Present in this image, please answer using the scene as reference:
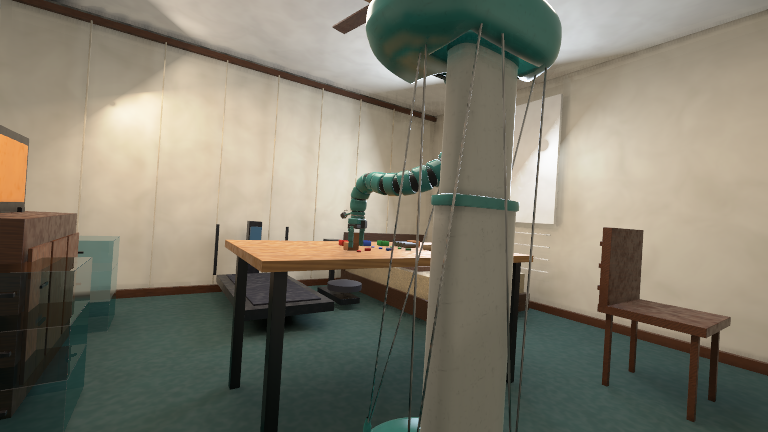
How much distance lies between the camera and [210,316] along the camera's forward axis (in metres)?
2.874

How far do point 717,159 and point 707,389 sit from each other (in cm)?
178.1

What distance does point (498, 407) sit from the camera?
927mm

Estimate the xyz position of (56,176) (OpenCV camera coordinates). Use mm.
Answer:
(-2973, -359, 2996)

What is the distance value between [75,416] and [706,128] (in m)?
4.511

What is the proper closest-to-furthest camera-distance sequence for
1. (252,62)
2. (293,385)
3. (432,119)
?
(293,385)
(252,62)
(432,119)

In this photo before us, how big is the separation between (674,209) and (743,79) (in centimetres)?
108.5

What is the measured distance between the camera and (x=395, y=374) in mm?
2019

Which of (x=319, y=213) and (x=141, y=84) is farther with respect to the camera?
(x=319, y=213)

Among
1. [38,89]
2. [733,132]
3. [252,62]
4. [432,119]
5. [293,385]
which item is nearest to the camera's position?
[293,385]

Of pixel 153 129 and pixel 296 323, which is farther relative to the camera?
pixel 153 129

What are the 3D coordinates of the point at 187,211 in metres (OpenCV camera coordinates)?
(-2.128, -0.049, 3.575)

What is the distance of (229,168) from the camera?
379.3 cm

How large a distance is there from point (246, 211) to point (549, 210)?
3.488m

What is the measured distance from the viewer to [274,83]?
13.271 ft

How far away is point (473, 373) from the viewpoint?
861mm

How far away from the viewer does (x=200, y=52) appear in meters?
3.554

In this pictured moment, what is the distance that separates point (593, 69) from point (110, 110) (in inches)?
192.71

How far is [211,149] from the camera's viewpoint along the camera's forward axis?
3.685m

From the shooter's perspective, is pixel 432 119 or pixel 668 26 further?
pixel 432 119

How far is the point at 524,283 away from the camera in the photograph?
400.5cm

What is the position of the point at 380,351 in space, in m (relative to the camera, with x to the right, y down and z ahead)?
(-0.025, 0.965, 2.352)

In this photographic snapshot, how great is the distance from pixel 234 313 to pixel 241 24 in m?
2.777
